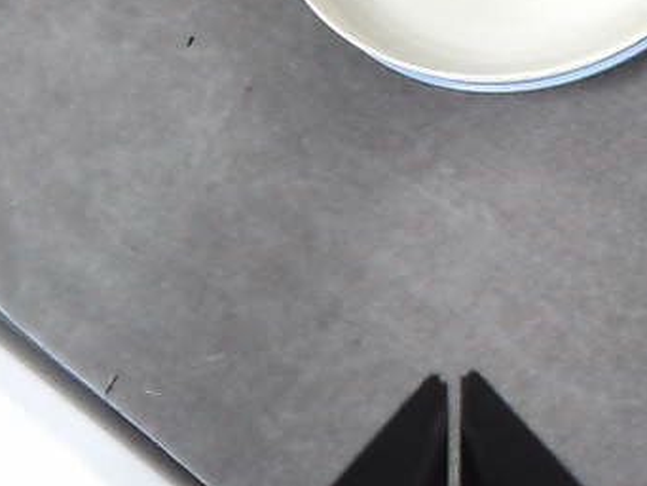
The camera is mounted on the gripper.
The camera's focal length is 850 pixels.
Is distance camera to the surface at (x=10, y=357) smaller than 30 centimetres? no
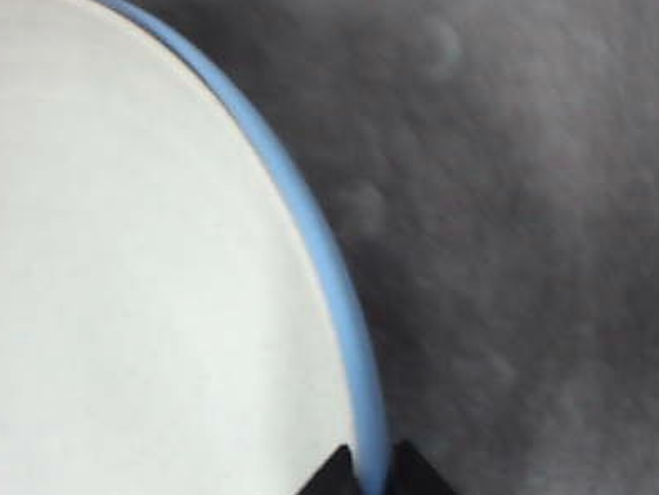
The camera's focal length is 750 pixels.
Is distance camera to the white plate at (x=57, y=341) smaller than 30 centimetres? yes
